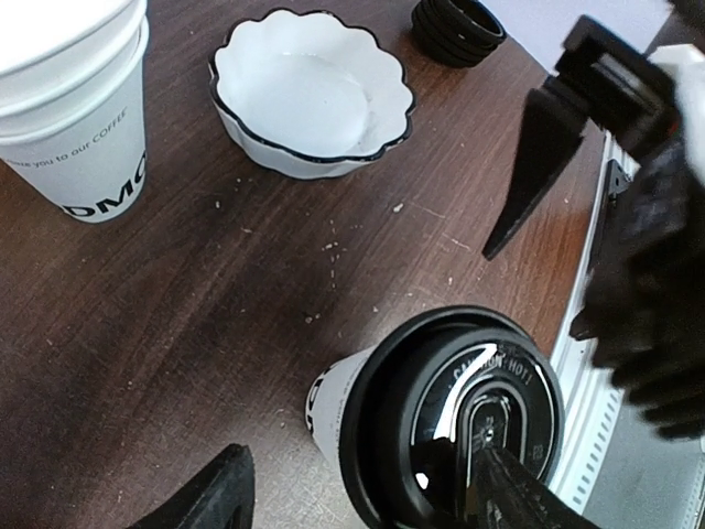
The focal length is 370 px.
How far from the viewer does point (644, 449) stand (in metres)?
0.316

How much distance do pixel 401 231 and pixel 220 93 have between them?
0.151 m

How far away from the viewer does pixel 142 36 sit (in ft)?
0.336

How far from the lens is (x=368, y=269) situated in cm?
24.2

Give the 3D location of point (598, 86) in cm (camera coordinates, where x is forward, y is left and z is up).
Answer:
(9.2, -7.6, 6.0)

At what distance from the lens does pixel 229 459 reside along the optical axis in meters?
0.083

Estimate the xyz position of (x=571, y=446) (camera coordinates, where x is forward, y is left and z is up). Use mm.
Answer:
(271, -186, -153)

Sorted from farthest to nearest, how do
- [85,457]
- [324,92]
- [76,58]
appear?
[324,92], [85,457], [76,58]

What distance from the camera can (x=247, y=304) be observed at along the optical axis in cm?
20.7

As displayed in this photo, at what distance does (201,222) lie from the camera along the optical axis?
0.208 meters

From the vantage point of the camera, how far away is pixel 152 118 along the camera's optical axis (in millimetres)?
209

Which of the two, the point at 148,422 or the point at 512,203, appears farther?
the point at 148,422

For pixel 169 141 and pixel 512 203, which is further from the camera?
pixel 169 141

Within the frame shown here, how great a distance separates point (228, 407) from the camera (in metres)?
0.189

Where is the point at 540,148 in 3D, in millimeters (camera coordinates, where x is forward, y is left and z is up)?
(106, -57, 41)

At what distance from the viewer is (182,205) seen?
206 mm

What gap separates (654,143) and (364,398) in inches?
4.66

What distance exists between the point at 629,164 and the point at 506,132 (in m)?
0.284

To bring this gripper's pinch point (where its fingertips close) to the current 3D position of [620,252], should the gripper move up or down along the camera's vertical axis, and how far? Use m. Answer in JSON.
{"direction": "up", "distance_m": 0.056}

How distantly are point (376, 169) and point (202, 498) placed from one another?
0.788 feet

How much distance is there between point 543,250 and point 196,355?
0.295m

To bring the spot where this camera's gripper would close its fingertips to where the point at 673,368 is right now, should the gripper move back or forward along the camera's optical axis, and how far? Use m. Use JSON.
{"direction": "back", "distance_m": 0.058}

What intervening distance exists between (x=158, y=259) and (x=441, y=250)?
19.2 cm

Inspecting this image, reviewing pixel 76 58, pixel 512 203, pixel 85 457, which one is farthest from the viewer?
pixel 85 457

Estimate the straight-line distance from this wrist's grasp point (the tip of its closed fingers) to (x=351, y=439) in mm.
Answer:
10

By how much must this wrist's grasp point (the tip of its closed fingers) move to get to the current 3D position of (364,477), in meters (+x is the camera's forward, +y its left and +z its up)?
(0.004, 0.001, -0.006)

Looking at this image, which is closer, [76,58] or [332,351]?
[76,58]
